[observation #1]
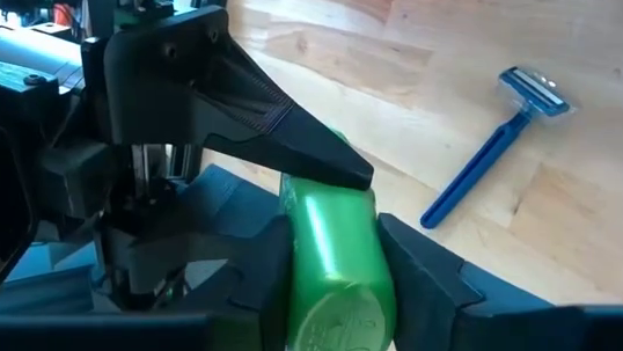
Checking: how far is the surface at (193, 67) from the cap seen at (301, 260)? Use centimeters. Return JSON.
{"result_cm": 7.4}
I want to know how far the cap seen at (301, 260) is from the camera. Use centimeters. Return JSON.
{"result_cm": 8.9}
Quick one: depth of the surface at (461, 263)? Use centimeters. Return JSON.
{"result_cm": 7.5}
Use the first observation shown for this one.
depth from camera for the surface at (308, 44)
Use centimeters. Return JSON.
{"result_cm": 36.1}
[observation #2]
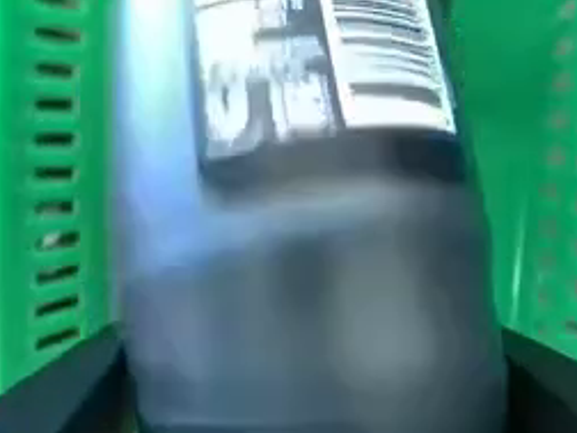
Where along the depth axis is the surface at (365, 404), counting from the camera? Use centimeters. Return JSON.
{"result_cm": 7.3}
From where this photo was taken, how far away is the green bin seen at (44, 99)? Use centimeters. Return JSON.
{"result_cm": 15.2}
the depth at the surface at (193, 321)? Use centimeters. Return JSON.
{"result_cm": 7.6}
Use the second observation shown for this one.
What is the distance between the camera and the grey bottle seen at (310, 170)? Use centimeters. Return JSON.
{"result_cm": 7.4}
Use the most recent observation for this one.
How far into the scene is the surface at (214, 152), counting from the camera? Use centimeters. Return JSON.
{"result_cm": 7.6}
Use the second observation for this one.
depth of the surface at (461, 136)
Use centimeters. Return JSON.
{"result_cm": 8.4}
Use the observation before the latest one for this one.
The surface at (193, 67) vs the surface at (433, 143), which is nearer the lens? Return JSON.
{"result": "surface at (193, 67)"}
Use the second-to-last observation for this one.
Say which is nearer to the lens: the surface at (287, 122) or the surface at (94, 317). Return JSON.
{"result": "surface at (94, 317)"}
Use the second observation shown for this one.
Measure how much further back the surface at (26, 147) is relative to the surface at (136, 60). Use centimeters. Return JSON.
{"result_cm": 6.6}
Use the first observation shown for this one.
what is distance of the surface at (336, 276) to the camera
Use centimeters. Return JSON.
{"result_cm": 8.1}
